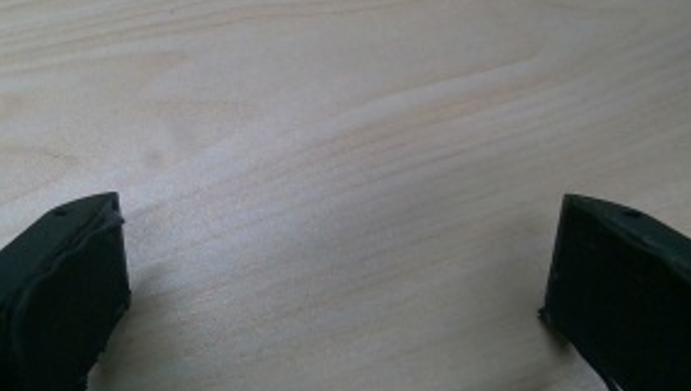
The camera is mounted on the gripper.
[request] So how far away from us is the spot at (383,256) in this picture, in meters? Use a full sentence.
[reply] In camera coordinates, the spot at (383,256) has a depth of 0.12 m.
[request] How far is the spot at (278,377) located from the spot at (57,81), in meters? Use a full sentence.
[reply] Measured in 3D, the distance from the spot at (278,377) to the spot at (57,81) is 0.09 m.
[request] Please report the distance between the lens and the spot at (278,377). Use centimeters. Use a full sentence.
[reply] Measured from the camera, the spot at (278,377) is 10 cm away.
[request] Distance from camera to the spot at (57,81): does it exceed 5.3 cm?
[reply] Yes.
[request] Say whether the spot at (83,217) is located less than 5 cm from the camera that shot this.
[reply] No.
